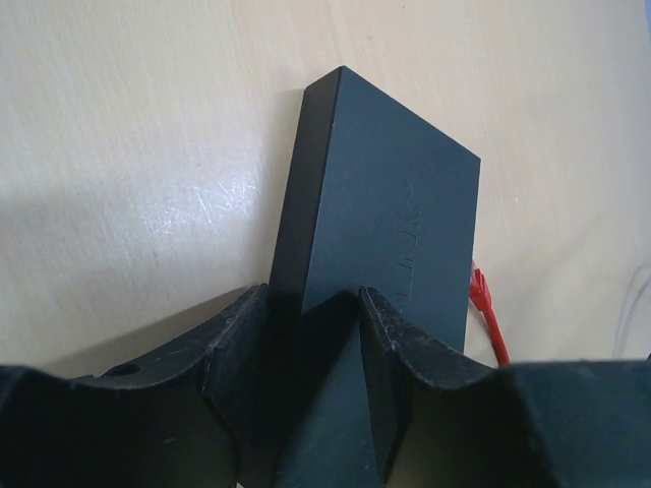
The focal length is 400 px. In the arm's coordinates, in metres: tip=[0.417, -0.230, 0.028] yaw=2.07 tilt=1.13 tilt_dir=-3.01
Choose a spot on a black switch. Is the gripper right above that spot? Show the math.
Black switch: pixel (387, 234)
Where the gripper would land: (312, 293)
Gap right in the picture ≈ 0.026 m
Gap up in the picture ≈ 0.023 m
Picture right, in the arm's axes = (cos(yaw), sin(yaw)) = (cos(2.07), sin(2.07)) = (-0.479, 0.878)
Picture up, in the arm's axes = (-sin(yaw), cos(yaw)) = (-0.878, -0.479)
Move = gap right × picture right + gap up × picture up = 0.026 × (-0.479, 0.878) + 0.023 × (-0.878, -0.479) = (-0.033, 0.012) m
Goal = tip + move = (0.417, -0.230) + (-0.033, 0.012) = (0.384, -0.218) m
Length of the move = √((-0.033)² + 0.012²) = 0.035 m
Lined up (within 0.02 m)? 0.035 ≥ 0.02, so no
